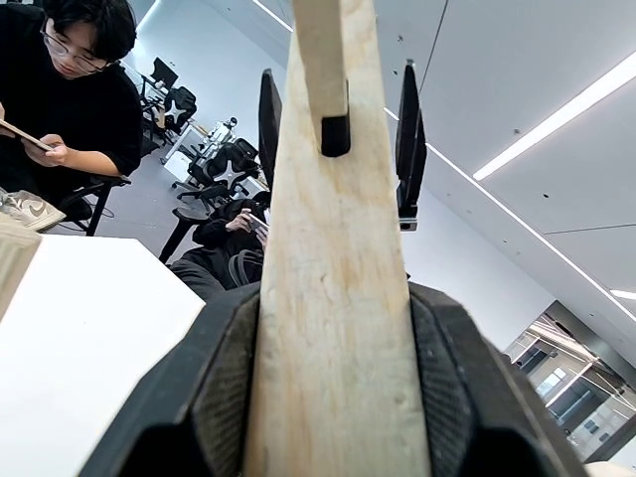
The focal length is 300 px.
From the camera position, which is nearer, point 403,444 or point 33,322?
point 403,444

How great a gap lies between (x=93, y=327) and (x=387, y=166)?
50.6cm

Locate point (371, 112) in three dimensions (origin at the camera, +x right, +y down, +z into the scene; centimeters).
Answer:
(1.5, -5.2, 10.4)

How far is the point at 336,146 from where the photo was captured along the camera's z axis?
0.095 metres

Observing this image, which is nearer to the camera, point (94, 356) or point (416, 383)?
point (416, 383)

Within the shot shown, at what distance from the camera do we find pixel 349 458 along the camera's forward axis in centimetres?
6.8

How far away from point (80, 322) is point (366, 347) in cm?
50.6

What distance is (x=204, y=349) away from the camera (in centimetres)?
6.0

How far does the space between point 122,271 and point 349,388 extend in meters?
0.648

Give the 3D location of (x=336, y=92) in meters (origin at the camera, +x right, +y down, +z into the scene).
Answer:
(0.002, -0.049, 0.087)

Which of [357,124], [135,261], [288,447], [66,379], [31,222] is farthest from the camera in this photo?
[31,222]

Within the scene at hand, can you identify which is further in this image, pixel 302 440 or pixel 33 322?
pixel 33 322

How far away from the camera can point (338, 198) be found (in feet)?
0.298

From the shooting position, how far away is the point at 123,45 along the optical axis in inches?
33.44

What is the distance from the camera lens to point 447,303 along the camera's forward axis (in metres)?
0.073

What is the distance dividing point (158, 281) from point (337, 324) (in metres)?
0.664

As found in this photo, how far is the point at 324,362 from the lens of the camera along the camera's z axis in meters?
0.075

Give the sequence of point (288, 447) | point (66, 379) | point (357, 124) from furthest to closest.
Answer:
1. point (66, 379)
2. point (357, 124)
3. point (288, 447)

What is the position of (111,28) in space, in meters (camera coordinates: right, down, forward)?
(-0.590, -0.637, 0.813)

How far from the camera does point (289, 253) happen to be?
0.283 ft

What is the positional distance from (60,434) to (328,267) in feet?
1.260

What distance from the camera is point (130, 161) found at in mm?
1094
